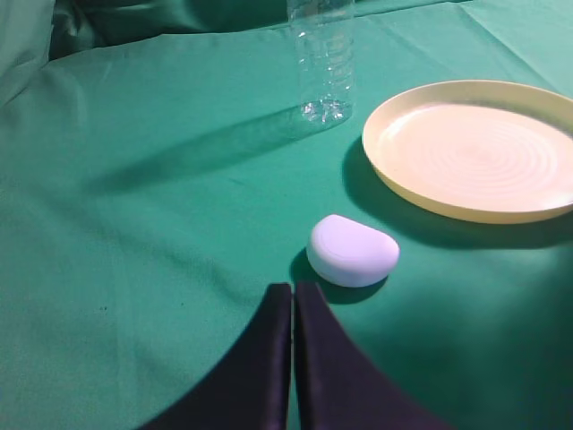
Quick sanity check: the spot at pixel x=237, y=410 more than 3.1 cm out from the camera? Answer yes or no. yes
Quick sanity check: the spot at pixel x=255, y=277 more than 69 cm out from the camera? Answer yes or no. no
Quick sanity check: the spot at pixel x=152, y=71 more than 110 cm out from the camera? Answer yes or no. no
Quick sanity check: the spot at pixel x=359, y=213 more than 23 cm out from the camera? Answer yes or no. yes
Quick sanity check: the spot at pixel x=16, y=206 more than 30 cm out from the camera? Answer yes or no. yes
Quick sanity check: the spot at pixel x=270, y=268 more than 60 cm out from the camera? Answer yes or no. no
